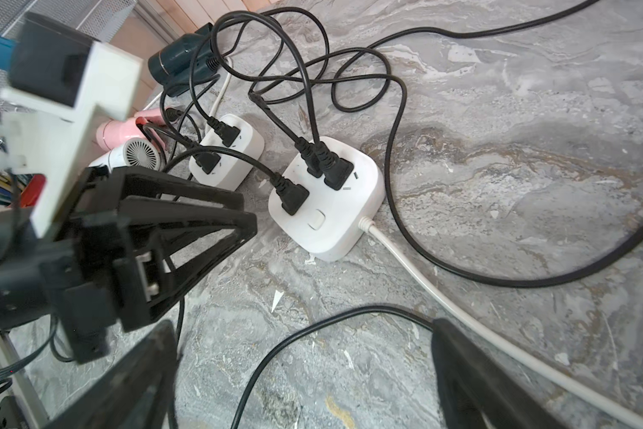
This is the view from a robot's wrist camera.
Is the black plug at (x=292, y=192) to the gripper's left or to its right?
left
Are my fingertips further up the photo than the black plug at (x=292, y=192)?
no
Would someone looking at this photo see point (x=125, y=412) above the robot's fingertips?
no
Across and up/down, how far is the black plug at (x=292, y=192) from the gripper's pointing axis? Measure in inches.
left by 0.6 in / down by 1.7 in
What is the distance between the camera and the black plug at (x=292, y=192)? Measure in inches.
10.4 in
